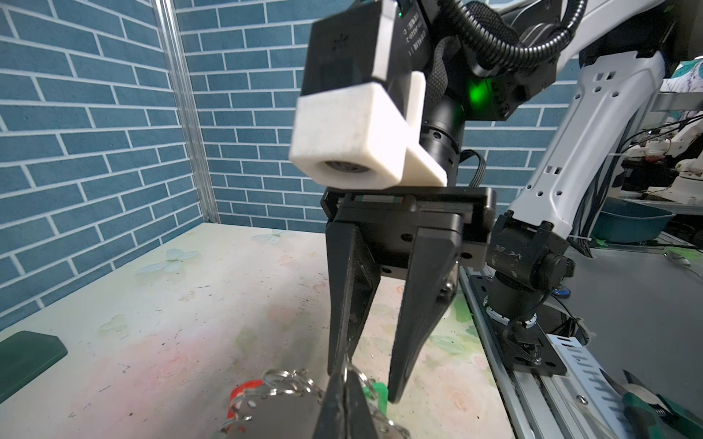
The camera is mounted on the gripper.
**Question:** Which object has the greater depth, the surface at (x=560, y=357) or the surface at (x=352, y=36)?
**Answer:** surface at (x=560, y=357)

**Question:** Say which is more distant from the camera: the surface at (x=334, y=337) or the surface at (x=379, y=122).
**Answer:** surface at (x=334, y=337)

**Question:** how far away is the surface at (x=549, y=68) from the camera in this shot
Report lengths in centimeters. Just the number.
**Answer:** 16.1

**Question:** Give the depth of the surface at (x=91, y=402) relative to the camera. Report lengths in centimeters. Just the number.
**Answer:** 28.3

**Question:** please estimate depth for the surface at (x=97, y=77)
Report lengths in centimeters. Just the number.
**Answer:** 49.2

